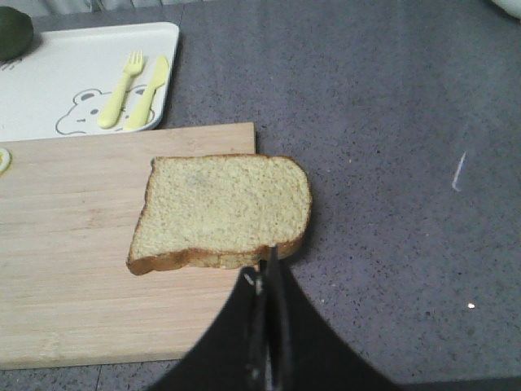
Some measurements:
Quick one: is the bread near (216, 211) leftward of the tool tip?
1: Yes 2: No
1
Give the along-axis distance from the fingertip plane to the bread near (216, 211).
1: 37.7 cm 2: 20.0 cm
2
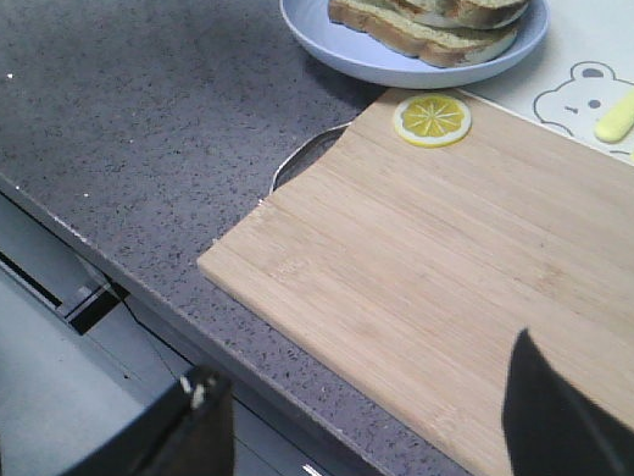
Give the along-axis distance from the fingertip plane to the bread near (362, 9).
1: 23.5 cm 2: 43.9 cm 3: 82.0 cm
2
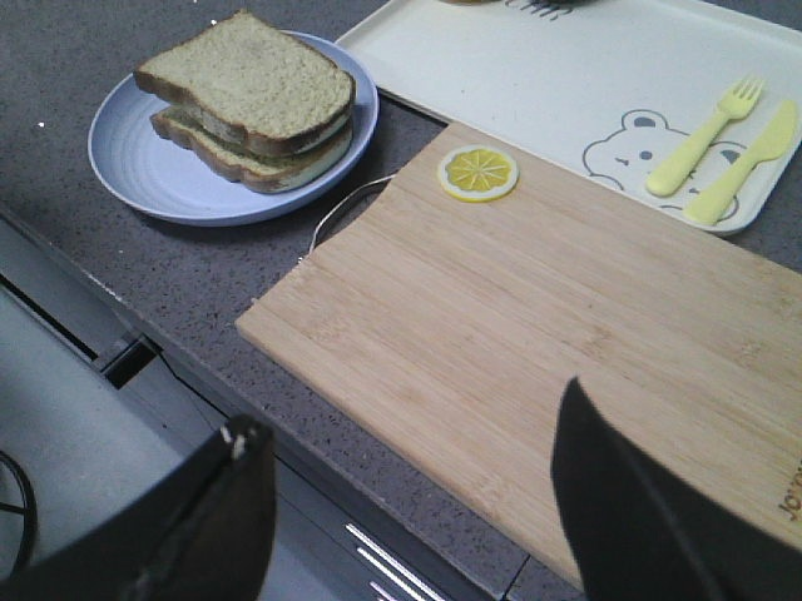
Give the along-axis distance from the fingertip plane to the bread near (260, 88).
1: 37.8 cm 2: 74.9 cm
1
